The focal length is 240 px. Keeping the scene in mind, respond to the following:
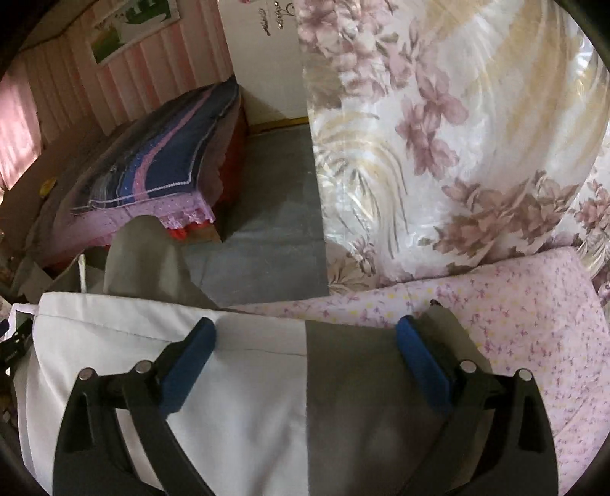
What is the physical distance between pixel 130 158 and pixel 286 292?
42.72 inches

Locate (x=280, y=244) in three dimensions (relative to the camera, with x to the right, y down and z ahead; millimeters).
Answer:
(-122, -31, 1122)

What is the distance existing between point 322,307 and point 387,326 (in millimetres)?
40

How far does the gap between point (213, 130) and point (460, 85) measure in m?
1.189

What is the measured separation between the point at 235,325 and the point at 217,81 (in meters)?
2.819

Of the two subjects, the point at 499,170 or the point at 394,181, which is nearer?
the point at 499,170

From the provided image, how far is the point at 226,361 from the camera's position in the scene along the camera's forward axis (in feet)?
0.360

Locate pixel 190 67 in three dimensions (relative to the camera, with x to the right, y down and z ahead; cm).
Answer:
(-126.2, -200.9, 174.6)

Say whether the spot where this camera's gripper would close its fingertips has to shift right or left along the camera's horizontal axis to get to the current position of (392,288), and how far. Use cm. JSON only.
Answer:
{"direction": "right", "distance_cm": 5.4}

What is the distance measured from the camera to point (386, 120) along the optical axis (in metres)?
0.112

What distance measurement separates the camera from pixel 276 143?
1.785m

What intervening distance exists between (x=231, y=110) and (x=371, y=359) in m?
1.597

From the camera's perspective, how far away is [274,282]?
997mm

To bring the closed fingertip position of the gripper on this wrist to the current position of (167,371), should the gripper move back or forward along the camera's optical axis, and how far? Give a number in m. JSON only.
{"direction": "back", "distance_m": 0.063}

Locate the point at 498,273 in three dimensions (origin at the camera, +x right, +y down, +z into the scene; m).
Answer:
(0.135, 0.016, 0.124)

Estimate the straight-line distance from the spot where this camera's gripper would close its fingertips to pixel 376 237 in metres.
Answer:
0.092

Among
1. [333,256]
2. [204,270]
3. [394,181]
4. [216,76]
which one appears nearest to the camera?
[394,181]

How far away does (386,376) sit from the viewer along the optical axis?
0.102 m

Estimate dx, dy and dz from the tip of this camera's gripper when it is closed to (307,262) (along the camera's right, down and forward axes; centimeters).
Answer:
(0.4, 1.3, 91.5)

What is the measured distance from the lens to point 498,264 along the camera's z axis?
129mm

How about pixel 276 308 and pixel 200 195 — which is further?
pixel 200 195

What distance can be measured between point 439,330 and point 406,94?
0.387 ft

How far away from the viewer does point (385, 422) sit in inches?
3.35

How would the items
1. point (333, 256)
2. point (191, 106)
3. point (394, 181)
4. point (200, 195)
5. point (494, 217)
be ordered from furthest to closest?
1. point (191, 106)
2. point (200, 195)
3. point (333, 256)
4. point (394, 181)
5. point (494, 217)

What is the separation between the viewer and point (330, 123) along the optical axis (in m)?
0.145

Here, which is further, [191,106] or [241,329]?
[191,106]

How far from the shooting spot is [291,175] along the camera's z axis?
1470mm
